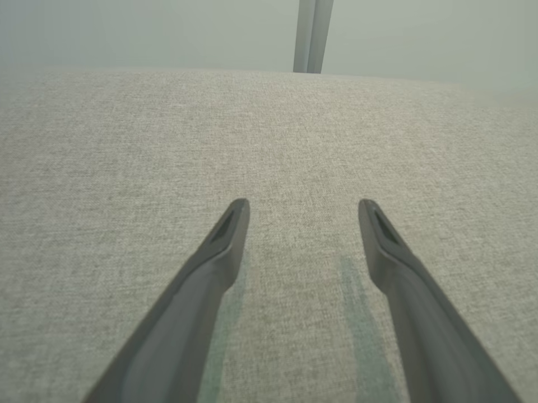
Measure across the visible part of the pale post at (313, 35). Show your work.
Real size ~ 6.4 cm
Endpoints: (295, 33), (327, 37)
Size in the image = sqrt((327 - 295)**2 + (37 - 33)**2) = 32 px
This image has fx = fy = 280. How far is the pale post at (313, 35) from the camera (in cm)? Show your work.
Depth = focal length * real size / size in the image = 280 * 6.4 / 32 = 56.0 cm
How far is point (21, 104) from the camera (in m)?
0.18
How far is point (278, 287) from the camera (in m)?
0.11
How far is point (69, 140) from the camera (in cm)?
15.5
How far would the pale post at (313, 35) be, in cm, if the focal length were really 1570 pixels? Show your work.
Depth = focal length * real size / size in the image = 1570 * 6.4 / 32 = 314.0 cm
